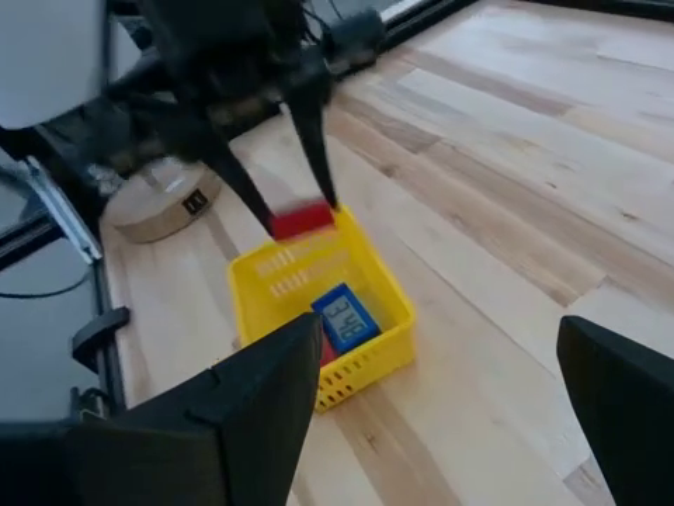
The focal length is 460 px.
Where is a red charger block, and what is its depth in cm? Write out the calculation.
Location: (306, 218)
Endpoints: (271, 228), (330, 210)
Span in pixels = sqrt((330 - 271)**2 + (228 - 210)**2) = 62 px
Real span ~ 3.5 cm
Distance = focal length * real span / span in pixels = 460 * 3.5 / 62 = 26.0 cm
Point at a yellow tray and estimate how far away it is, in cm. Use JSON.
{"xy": [281, 276], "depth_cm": 40.2}
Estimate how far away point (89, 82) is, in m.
0.440
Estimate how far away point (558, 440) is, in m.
0.272
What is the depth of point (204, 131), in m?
0.249
